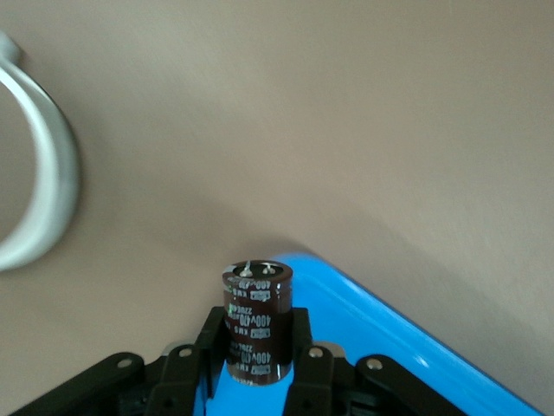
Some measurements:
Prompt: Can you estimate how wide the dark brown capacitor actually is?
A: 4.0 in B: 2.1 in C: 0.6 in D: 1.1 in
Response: D

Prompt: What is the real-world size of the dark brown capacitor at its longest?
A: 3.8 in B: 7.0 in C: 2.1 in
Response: C

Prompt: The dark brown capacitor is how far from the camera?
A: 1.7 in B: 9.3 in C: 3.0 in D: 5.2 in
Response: D

